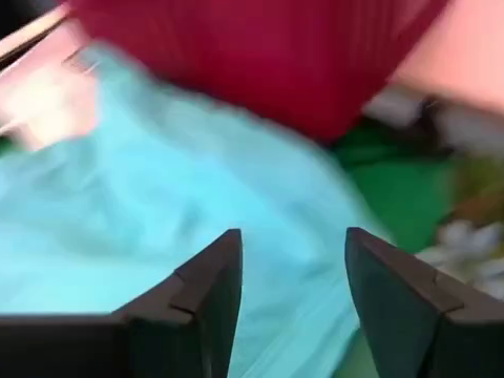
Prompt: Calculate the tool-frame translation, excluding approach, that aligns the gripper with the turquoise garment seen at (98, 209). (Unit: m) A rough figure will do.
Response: 0.17 m left, 0.08 m down

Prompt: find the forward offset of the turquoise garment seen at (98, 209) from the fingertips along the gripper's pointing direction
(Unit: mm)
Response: 214 mm

